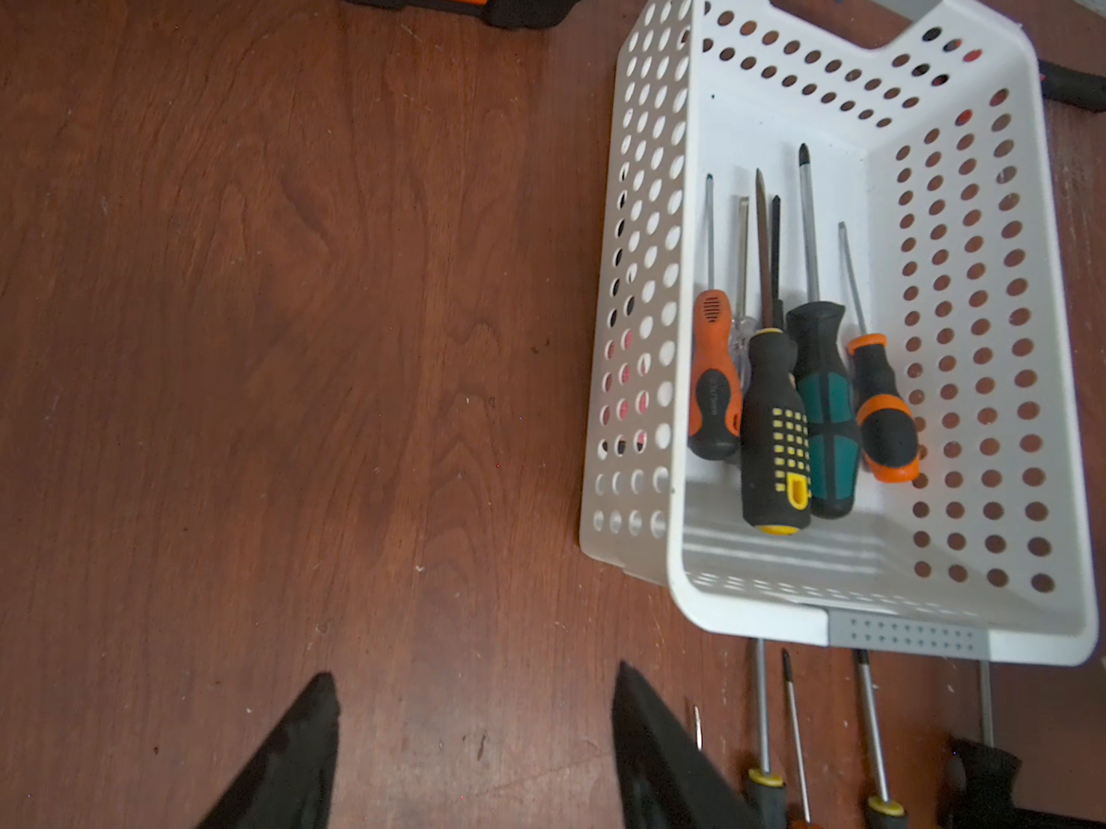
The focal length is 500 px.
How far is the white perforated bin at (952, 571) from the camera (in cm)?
23.4
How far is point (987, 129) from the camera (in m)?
0.28
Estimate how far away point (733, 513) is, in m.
0.27
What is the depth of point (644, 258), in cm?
21.7
